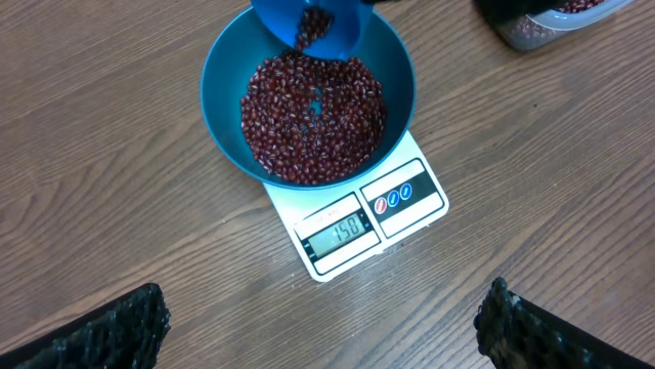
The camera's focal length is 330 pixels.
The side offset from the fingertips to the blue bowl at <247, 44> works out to 7 centimeters to the left.
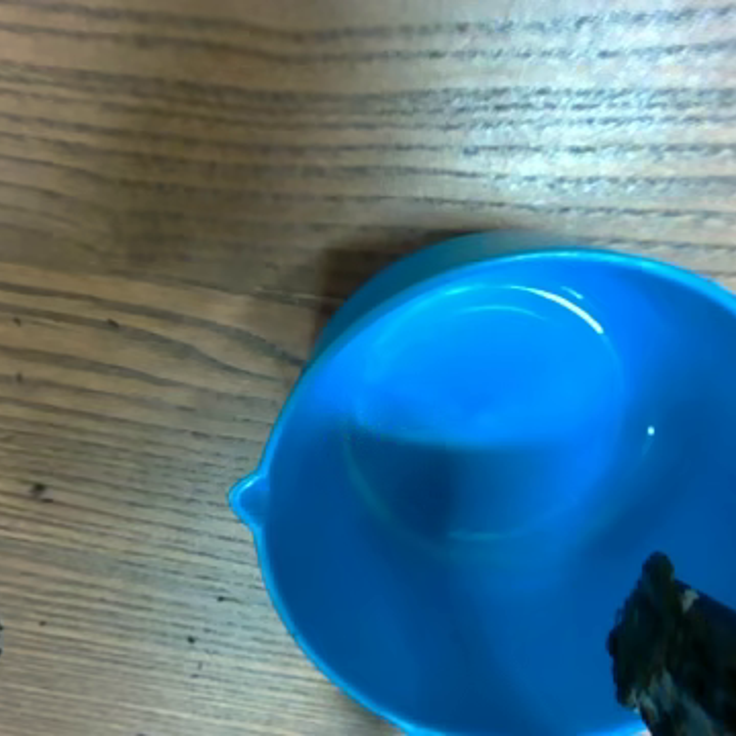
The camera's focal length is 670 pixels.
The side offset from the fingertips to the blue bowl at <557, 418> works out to 5 centimeters to the right.
